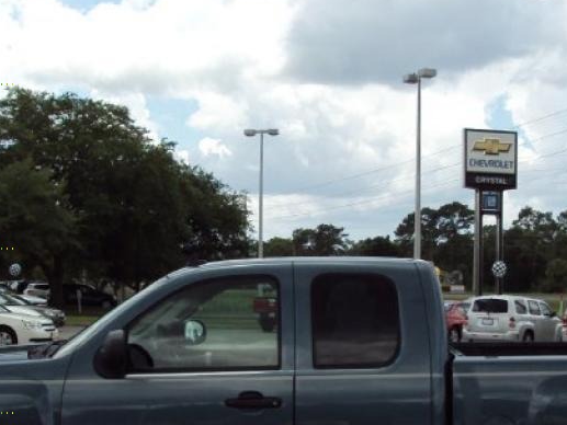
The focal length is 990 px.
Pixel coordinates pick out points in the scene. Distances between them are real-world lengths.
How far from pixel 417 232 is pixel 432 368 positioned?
34.6m

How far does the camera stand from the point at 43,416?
5165 millimetres

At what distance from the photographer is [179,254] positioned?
184ft

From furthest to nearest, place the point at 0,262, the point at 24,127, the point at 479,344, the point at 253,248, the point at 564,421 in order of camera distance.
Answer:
1. the point at 253,248
2. the point at 24,127
3. the point at 0,262
4. the point at 479,344
5. the point at 564,421

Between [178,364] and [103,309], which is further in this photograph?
[103,309]

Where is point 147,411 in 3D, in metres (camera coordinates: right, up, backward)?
(-0.70, -1.03, -5.09)

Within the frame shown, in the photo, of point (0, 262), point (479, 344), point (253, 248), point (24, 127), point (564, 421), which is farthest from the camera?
point (253, 248)

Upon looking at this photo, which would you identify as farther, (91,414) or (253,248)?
(253,248)

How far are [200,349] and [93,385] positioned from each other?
0.58 m

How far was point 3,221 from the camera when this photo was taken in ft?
126

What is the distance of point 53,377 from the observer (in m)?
5.22

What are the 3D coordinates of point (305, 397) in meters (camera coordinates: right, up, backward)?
(0.11, -0.95, -5.03)

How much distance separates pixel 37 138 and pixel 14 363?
47940mm

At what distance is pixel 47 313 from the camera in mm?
28966

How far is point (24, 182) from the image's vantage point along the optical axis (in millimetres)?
40485

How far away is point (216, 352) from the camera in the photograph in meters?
5.25

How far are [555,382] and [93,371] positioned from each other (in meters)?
2.40

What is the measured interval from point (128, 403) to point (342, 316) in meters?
1.20

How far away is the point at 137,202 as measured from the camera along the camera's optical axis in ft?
174

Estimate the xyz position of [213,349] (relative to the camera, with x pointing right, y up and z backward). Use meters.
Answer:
(-0.37, -0.73, -5.26)

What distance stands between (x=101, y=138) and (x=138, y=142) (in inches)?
77.1

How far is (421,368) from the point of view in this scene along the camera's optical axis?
5049mm

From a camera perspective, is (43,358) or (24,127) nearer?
(43,358)
